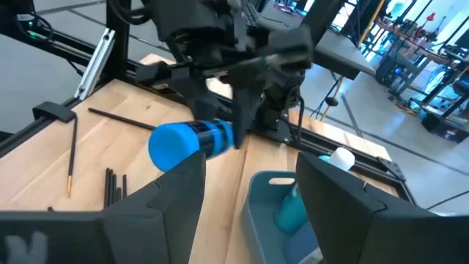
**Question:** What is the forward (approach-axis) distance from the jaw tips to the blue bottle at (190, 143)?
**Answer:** Around 4.5 cm to go.

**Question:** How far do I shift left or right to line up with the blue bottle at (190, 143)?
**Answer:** I'd say 3.8 cm to the left.

